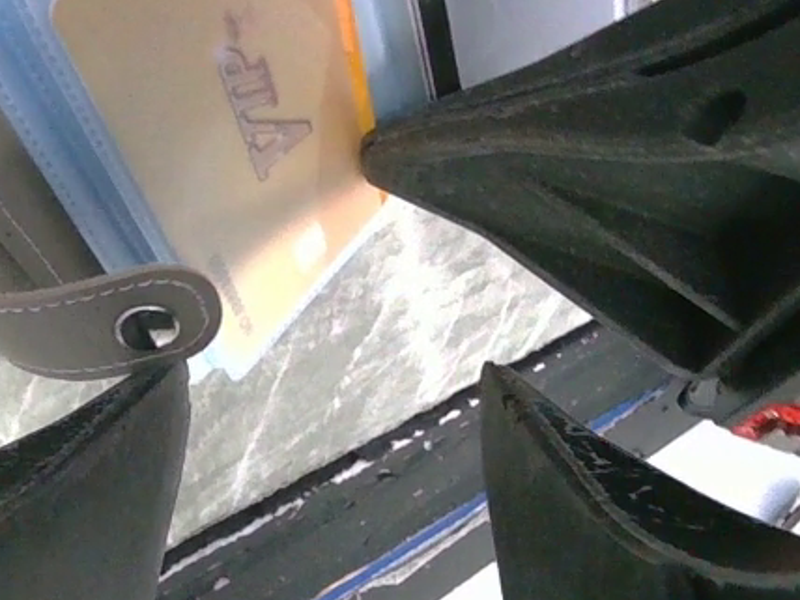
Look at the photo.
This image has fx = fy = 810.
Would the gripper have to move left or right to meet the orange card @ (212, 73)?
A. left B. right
A
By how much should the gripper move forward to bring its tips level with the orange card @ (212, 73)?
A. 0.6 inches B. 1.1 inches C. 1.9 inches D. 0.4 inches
B
